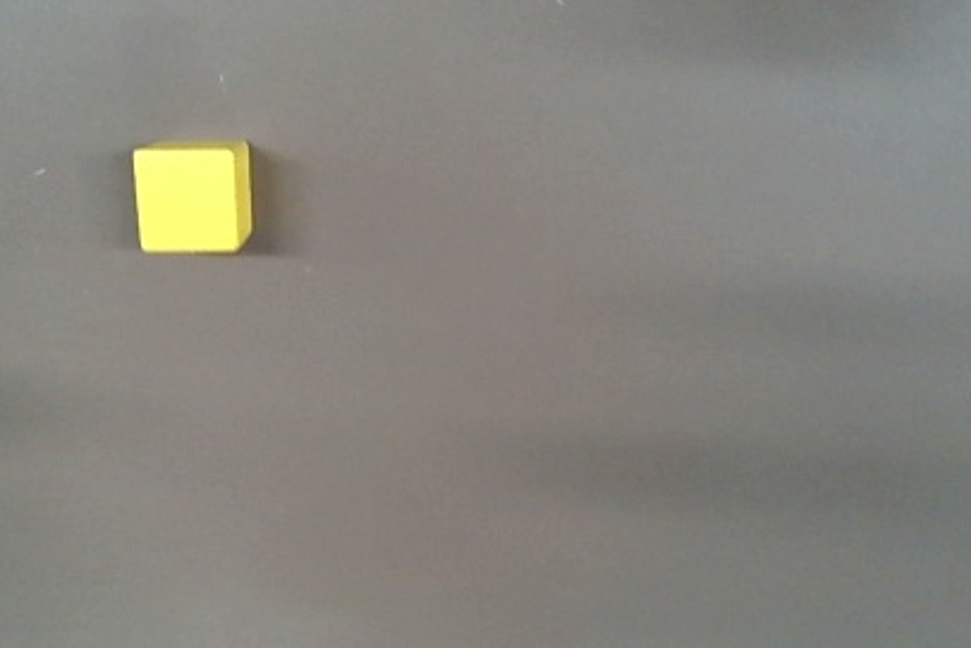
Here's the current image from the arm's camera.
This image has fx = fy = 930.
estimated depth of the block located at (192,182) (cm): 45.1
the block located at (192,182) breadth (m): 0.055
